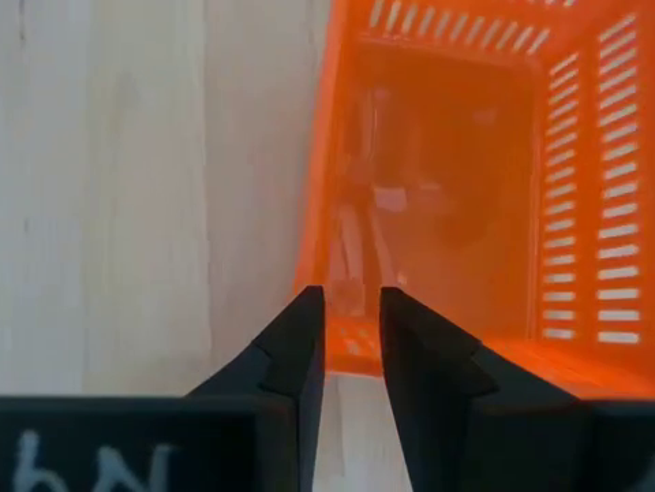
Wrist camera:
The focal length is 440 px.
Give the depth of the spot at pixel (190, 450) relative to the camera. In millimeters, please.
33 millimeters
Where along the depth axis is the spot at pixel (583, 125), counting from the camera, in millimeters?
181 millimeters
What is the distance between the camera and the spot at pixel (393, 153), in millimeters?
189 millimeters
Which has the larger distance to the camera, the spot at pixel (81, 110) or the spot at pixel (283, 364)?
The spot at pixel (81, 110)
What's the depth to the spot at pixel (423, 202), in millimeters?
187 millimeters
Using depth, how far is the spot at pixel (190, 450) from the spot at pixel (393, 153), in millimeters?
169 millimeters
What's the distance from my viewpoint to the spot at pixel (172, 74), in millimeters?
181 millimeters
